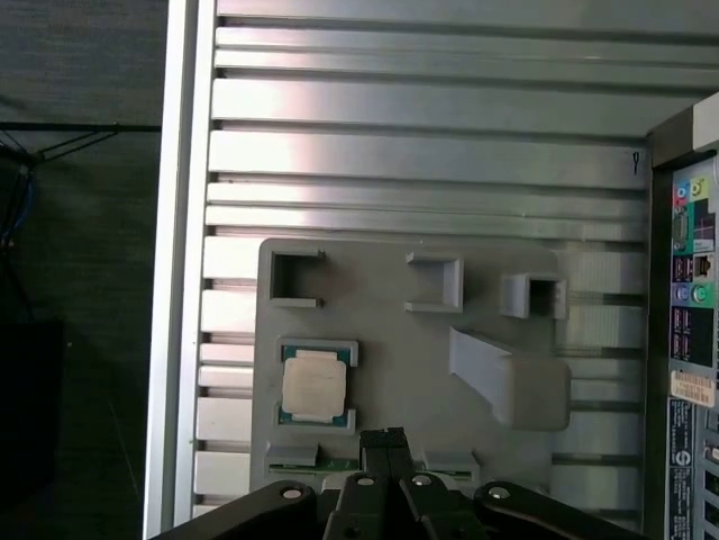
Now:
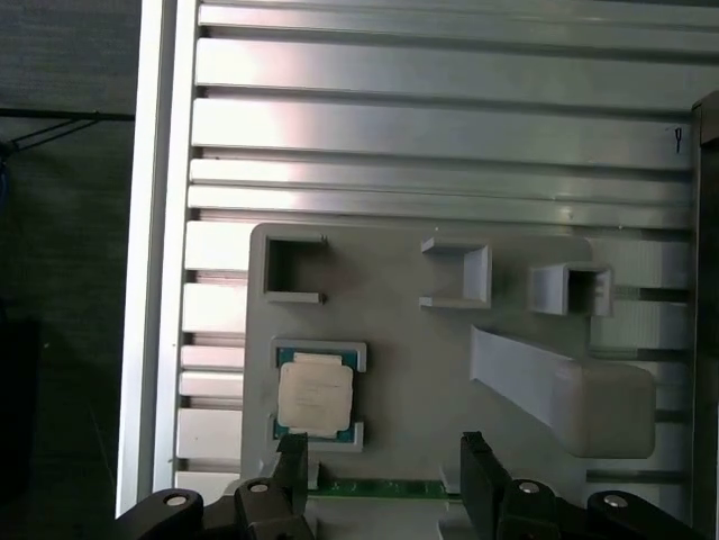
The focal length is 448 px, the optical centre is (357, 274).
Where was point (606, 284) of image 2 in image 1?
[562, 291]
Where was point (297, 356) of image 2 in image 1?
[298, 352]
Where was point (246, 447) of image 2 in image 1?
[255, 430]
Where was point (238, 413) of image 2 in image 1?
[249, 401]
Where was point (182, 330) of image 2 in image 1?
[201, 330]
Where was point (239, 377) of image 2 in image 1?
[250, 370]
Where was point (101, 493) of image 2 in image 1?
[121, 484]
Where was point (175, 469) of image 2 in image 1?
[195, 449]
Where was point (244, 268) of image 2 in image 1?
[254, 277]
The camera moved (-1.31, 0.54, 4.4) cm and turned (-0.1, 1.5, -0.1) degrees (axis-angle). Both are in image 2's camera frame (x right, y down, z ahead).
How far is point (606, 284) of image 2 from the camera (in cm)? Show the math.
In image 1: (562, 291)
Lens distortion: small
Without the rotation = (562, 291) rotated by (0.1, -1.5, 0.1) degrees = (548, 290)
Parallax in x = 548 − 606 = -58 px
Pixels from centre = 548 − 357 = 191 px
Depth = (focal length × move right − pixels from centre × move ahead) ÷ parallax = (448 × (-1.31) − 191 × 4.4) ÷ (-58) = (-586.88 − 840.4) ÷ (-58) = -1427.28 ÷ (-58) = 24.6 cm
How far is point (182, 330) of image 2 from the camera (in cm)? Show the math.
In image 1: (201, 330)
Lens distortion: small
Without the rotation = (201, 330) rotated by (0.1, -1.5, 0.1) degrees = (188, 329)
Parallax in x = 188 − 182 = 6 px, too small to triangulate
Depth ≈ 28.5 cm
